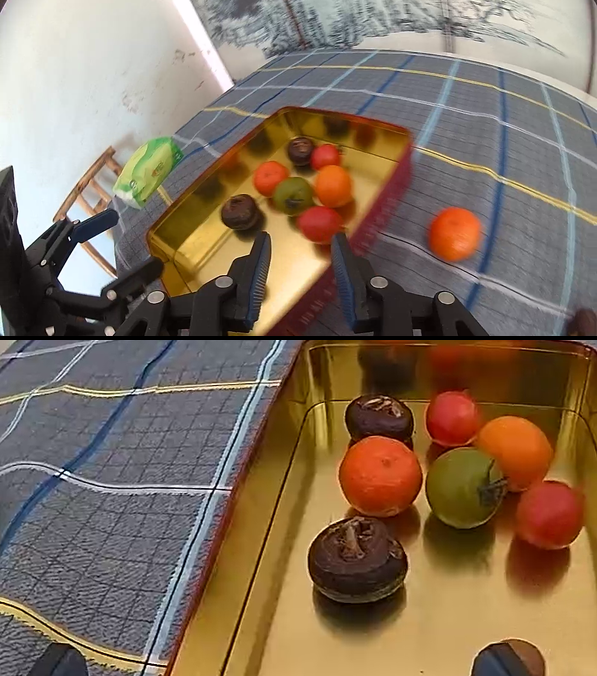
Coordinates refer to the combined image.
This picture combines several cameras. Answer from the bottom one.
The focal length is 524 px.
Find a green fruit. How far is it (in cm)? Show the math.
Pixel: (467, 490)
Edges: (440, 455), (487, 521)
Size in pixels = sqrt((487 - 440)^2 + (521 - 455)^2) = 81 px
Actual size ≈ 3.6 cm
Depth = focal length * actual size / size in pixels = 524 * 3.6 / 81 = 23.3 cm
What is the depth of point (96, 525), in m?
0.281
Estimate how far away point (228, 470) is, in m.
0.299
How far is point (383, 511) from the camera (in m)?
0.237
